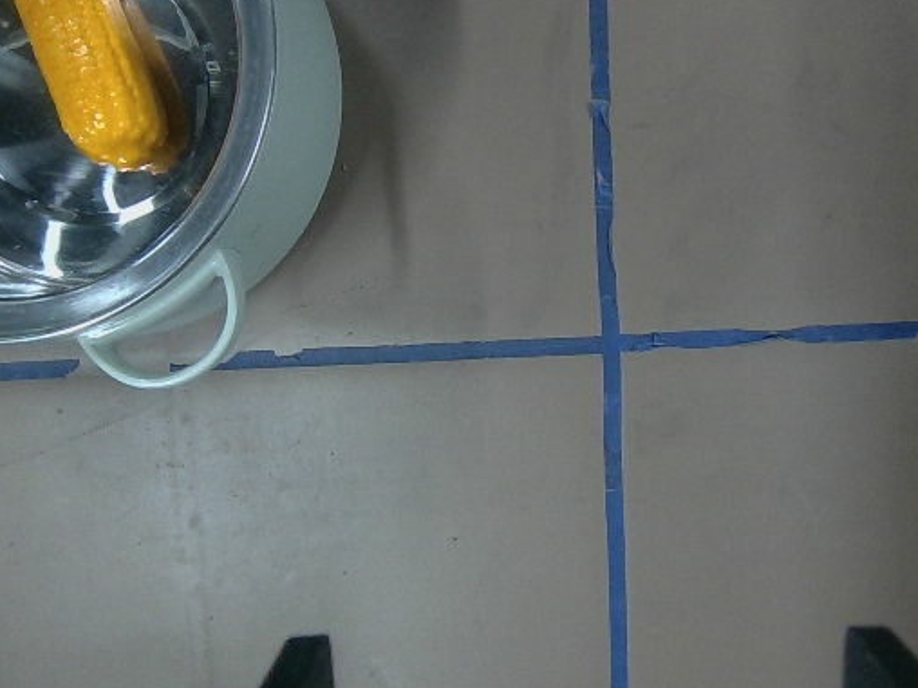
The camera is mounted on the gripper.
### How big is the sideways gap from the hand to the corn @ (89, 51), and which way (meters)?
Left by 0.204 metres

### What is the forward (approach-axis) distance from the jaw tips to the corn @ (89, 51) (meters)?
0.226 metres

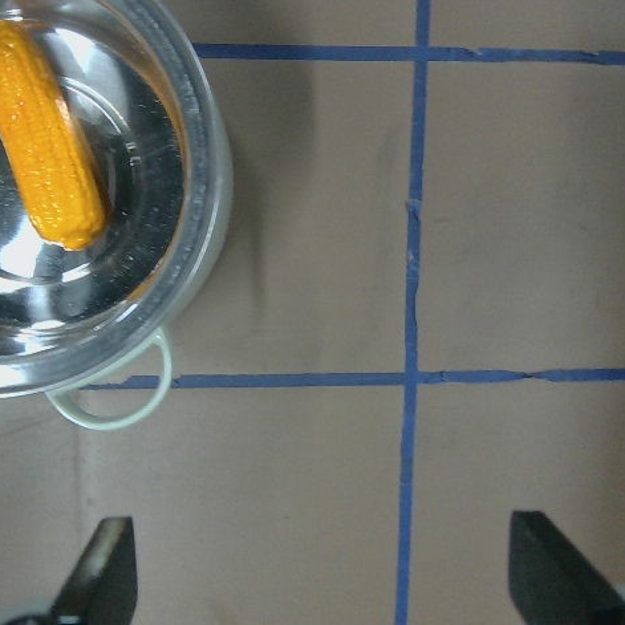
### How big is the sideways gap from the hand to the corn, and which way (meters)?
Left by 0.142 metres

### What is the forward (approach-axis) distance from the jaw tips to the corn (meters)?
0.202 metres

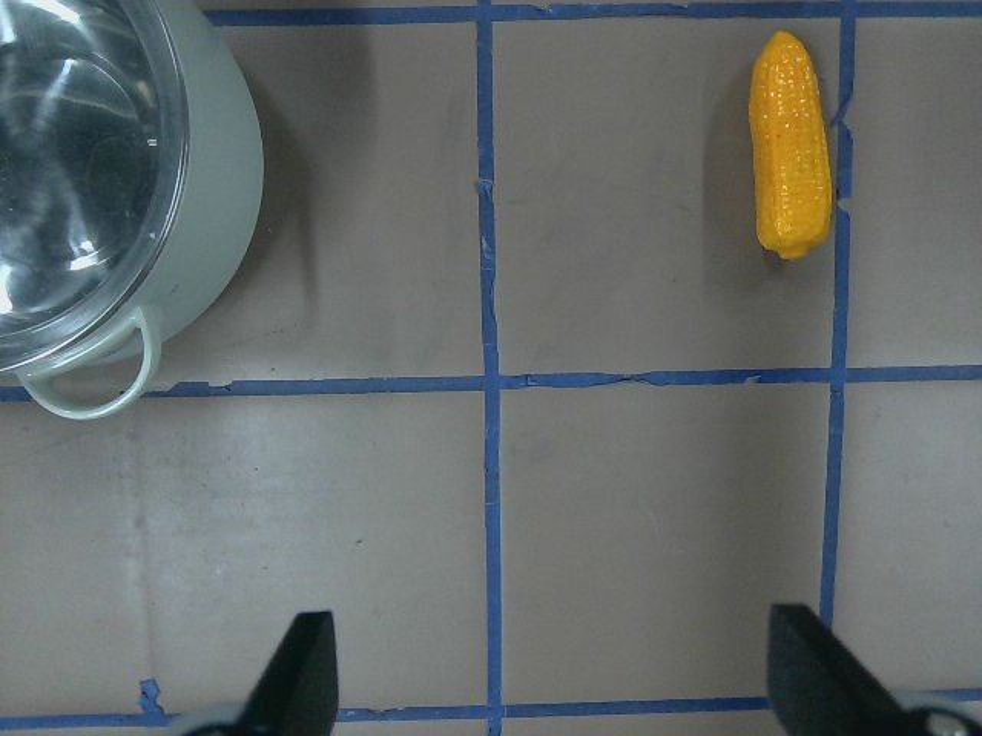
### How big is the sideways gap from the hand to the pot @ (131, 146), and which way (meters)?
Left by 0.229 metres

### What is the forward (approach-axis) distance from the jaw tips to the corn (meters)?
0.282 metres

